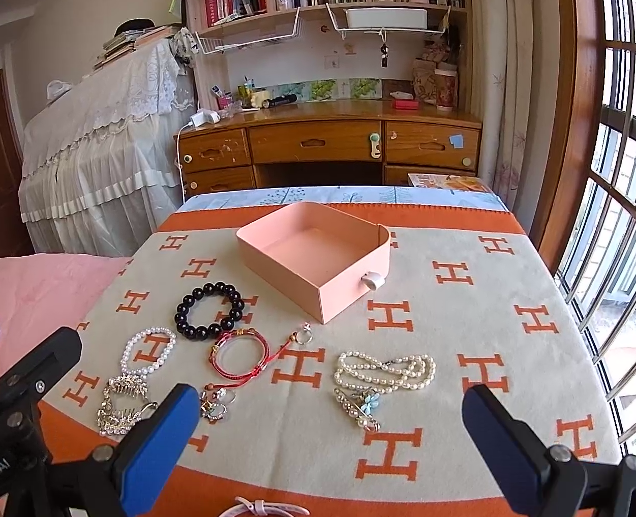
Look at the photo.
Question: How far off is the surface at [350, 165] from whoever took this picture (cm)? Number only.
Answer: 117.6

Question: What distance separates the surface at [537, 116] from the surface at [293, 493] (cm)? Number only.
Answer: 108.5

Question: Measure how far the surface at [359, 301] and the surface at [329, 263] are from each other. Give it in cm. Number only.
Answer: 8.0

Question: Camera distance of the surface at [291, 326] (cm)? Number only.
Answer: 32.2

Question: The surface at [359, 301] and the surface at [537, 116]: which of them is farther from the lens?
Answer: surface at [537, 116]

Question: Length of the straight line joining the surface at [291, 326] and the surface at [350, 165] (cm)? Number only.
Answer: 96.9

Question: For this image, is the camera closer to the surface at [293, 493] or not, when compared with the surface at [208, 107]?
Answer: Yep.

